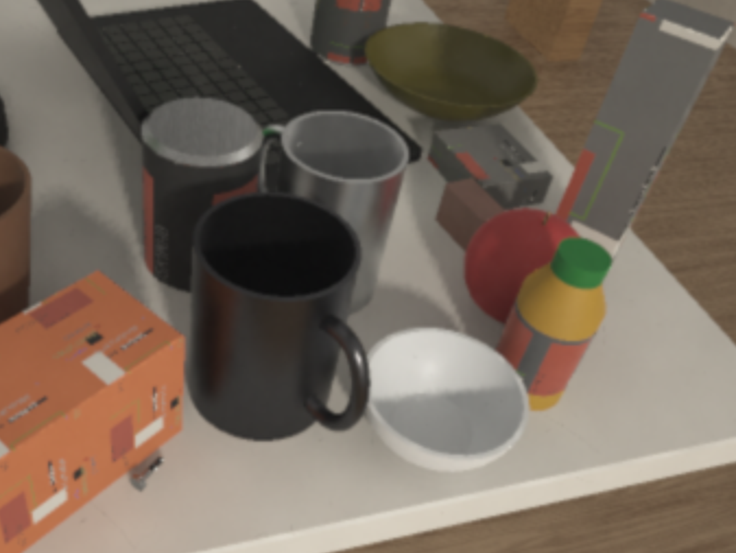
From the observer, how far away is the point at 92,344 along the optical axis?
37.8 cm

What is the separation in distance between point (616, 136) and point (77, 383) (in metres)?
0.373

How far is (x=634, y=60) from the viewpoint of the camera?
50.8 centimetres

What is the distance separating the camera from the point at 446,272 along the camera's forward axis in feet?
1.949

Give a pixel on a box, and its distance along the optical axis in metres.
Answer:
(31, 420), 0.340 metres

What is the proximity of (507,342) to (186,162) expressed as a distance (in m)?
0.219

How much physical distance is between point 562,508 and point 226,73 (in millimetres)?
1079

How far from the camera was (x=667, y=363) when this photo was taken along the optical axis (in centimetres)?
56.2

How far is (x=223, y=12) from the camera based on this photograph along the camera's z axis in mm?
828

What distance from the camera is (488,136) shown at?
69.3 cm

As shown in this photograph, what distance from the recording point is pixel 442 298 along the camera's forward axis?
57.1 centimetres

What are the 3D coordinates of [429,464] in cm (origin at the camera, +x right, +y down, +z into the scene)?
(3.2, 10.1, 42.8)

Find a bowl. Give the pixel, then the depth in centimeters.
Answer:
[448,71], 82.2 centimeters

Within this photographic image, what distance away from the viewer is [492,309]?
0.533 metres

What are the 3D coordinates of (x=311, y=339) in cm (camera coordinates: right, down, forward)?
(-2.9, 3.2, 40.4)

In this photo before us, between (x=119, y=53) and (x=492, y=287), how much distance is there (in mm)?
429
